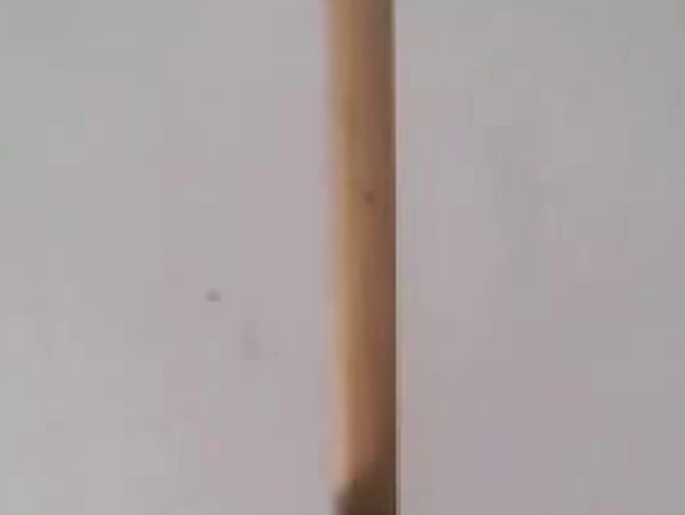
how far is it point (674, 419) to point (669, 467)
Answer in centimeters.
0.8 cm.
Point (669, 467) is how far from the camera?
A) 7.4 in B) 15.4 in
A) 7.4 in
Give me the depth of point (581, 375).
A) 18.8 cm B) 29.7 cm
A) 18.8 cm
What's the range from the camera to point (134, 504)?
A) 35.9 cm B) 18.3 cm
B) 18.3 cm
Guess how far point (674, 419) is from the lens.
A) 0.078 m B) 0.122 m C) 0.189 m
C) 0.189 m
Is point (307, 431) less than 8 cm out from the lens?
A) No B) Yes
A) No
